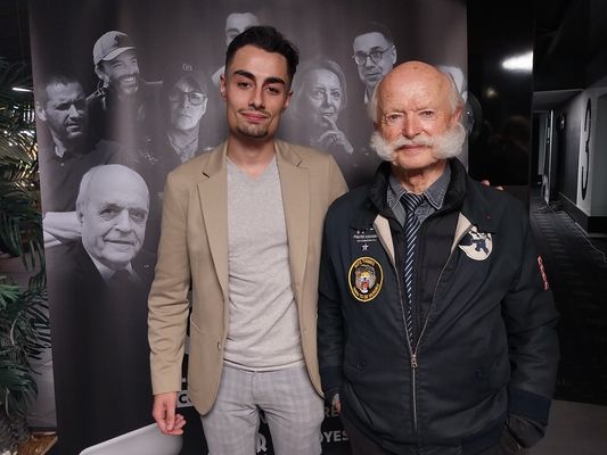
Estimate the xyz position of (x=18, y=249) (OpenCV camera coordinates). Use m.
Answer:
(-1.42, 0.11, 2.56)

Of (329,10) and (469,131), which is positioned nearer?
(329,10)

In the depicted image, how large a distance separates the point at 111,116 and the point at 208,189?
941 mm

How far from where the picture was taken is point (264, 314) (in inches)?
60.5

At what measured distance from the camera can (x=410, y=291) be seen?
126 cm

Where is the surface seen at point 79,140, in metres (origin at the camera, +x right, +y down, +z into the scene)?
(-0.97, -0.38, 2.22)

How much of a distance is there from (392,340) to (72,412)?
183 centimetres

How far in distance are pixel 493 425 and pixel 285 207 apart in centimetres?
81

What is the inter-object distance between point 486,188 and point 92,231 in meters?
1.69

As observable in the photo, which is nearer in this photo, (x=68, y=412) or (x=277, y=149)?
(x=277, y=149)

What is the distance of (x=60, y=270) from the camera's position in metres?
2.32

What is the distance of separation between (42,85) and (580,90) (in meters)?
11.0

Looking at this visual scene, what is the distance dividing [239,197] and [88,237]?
1047mm

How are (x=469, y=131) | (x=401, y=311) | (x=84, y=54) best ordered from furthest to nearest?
(x=469, y=131) → (x=84, y=54) → (x=401, y=311)

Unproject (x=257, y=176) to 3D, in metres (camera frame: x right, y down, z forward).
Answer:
(-0.14, -0.16, 1.60)

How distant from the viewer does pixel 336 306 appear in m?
1.50

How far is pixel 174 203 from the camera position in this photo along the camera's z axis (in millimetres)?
1543

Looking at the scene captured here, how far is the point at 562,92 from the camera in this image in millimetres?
10966

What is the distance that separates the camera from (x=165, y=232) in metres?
1.57

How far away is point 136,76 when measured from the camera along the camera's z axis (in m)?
2.18

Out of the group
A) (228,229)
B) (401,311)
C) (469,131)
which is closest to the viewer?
(401,311)

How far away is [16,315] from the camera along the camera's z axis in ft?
8.33

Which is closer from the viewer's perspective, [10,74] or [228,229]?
[228,229]
